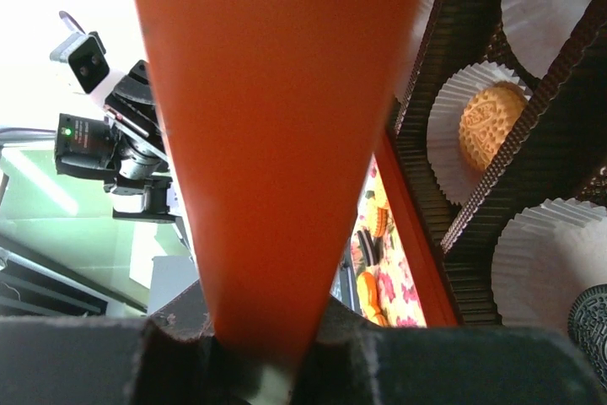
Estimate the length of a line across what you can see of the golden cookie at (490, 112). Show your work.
Actual size ≈ 4.8 cm
Edges: (464, 156), (507, 86)
Size in pixels = √((507 - 464)² + (156 - 86)²) = 82 px
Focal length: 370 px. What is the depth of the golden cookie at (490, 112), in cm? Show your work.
Depth = focal length · actual size / size in pixels = 370 · 4.8 / 82 = 21.7 cm
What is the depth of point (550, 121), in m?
0.136
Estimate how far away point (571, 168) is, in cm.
14.7
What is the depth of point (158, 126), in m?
0.359
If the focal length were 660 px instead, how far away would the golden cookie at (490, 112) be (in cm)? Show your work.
Depth = focal length · actual size / size in pixels = 660 · 4.8 / 82 = 38.6 cm
